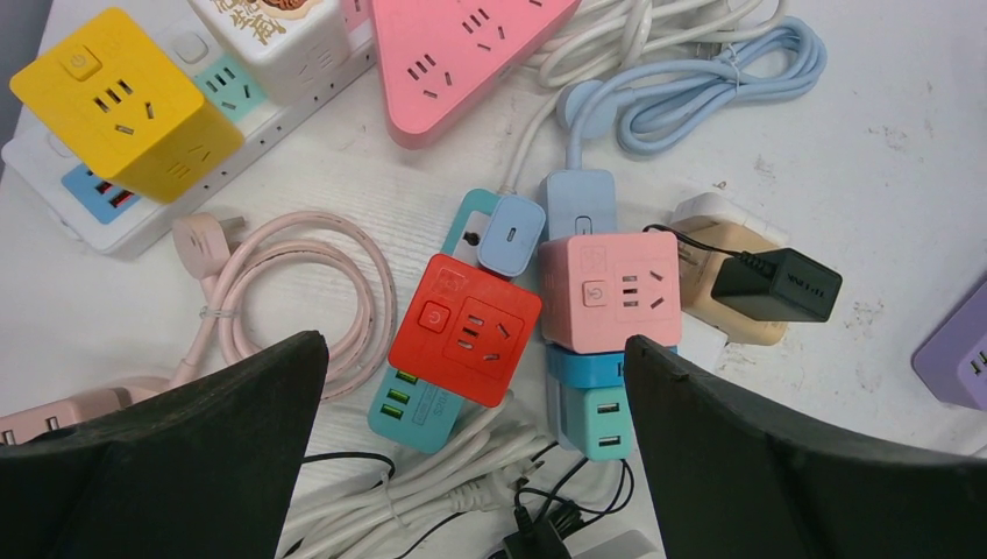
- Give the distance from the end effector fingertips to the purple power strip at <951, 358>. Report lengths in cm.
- Something like 40 cm.
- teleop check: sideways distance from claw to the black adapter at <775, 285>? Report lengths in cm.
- Maybe 14 cm right.
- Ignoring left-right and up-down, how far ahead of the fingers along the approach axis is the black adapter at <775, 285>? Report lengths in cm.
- 7 cm along the approach axis.
